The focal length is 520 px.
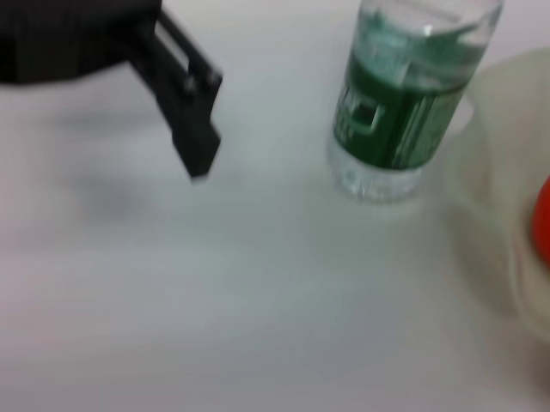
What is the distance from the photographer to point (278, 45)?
1.259 feet

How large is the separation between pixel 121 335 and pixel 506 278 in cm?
19.8

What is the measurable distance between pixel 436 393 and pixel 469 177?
4.24 inches

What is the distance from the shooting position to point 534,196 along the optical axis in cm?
30.4

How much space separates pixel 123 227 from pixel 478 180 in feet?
0.619

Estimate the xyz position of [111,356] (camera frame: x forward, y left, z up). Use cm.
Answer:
(23.6, 7.6, -6.7)

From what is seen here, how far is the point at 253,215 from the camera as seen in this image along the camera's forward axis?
0.289 m

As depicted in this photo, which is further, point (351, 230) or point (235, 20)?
point (235, 20)

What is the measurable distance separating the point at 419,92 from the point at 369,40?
0.032m

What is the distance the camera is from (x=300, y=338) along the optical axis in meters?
0.249

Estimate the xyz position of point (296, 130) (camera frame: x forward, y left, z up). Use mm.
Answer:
(332, -10, 49)

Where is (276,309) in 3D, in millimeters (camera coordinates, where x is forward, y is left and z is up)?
(257, 2, -50)

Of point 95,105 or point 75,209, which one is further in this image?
point 95,105

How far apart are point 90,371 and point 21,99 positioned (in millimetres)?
185

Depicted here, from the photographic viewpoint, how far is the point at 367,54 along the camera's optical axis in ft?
0.775

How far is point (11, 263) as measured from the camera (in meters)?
0.259

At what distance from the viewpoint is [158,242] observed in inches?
10.78

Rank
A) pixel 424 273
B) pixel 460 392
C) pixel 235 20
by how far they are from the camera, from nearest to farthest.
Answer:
pixel 460 392
pixel 424 273
pixel 235 20

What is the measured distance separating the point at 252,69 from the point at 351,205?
0.130m

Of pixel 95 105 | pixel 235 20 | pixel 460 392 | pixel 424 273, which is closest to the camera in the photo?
pixel 460 392

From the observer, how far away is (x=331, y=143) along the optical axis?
298mm

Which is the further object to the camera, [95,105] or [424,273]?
[95,105]

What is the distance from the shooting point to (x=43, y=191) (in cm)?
28.6
